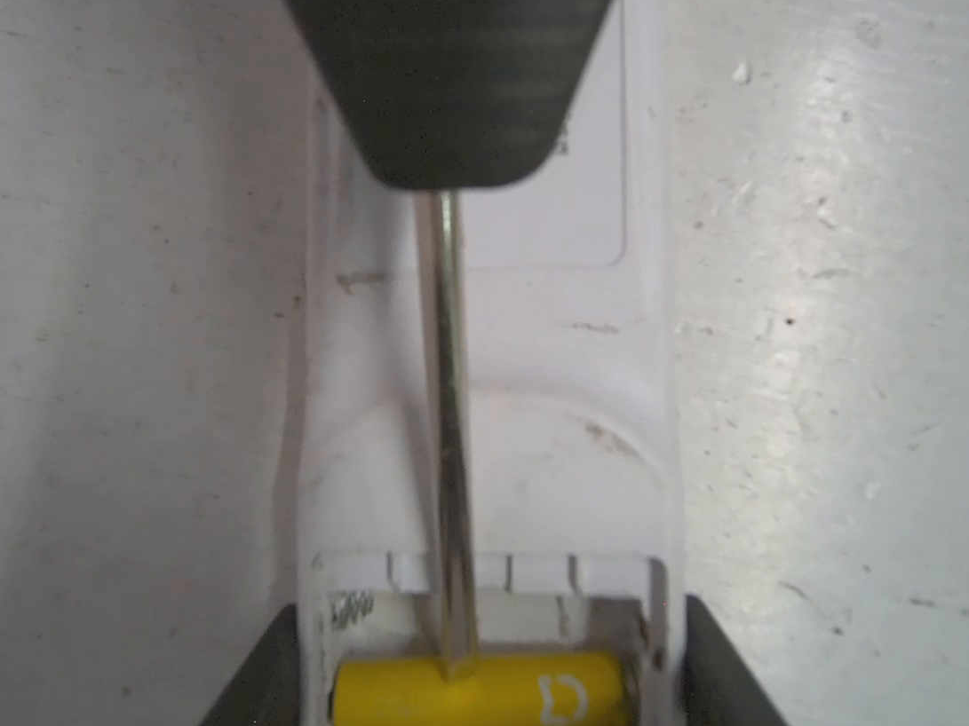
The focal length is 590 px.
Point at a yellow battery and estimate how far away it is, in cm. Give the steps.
Pixel: (520, 694)
Edges: (333, 700), (626, 694)
Size in pixels = √((626 - 333)² + (700 - 694)²) = 293 px
Physical size ≈ 4.2 cm
Distance = focal length × physical size / size in pixels = 590 × 4.2 / 293 = 8.5 cm
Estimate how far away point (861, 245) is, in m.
0.100
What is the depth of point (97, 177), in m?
0.108
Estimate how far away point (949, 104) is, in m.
0.100
